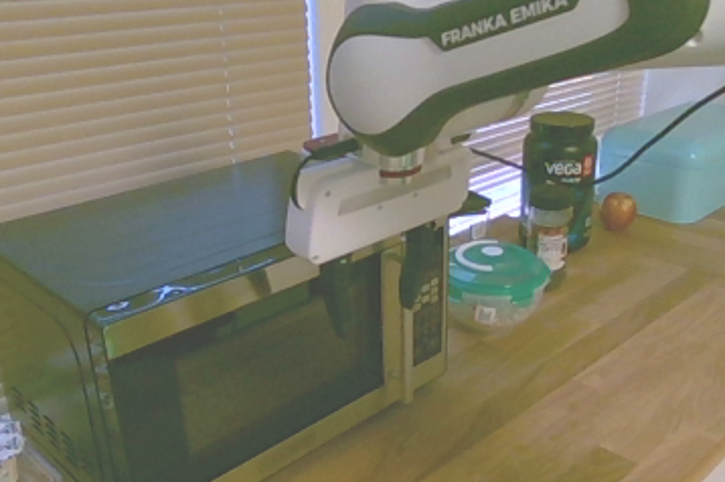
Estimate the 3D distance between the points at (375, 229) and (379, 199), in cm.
2.9
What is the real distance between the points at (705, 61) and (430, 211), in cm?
35.2
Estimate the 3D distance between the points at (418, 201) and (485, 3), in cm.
29.3
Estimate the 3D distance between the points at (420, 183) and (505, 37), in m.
0.28
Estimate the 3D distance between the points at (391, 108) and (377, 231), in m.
0.21
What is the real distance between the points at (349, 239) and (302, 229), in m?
0.05
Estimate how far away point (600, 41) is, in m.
0.43
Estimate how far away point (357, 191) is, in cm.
68.6
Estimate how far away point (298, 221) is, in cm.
66.7
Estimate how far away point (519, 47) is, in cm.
46.0
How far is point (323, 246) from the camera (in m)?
0.68
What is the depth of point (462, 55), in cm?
48.2
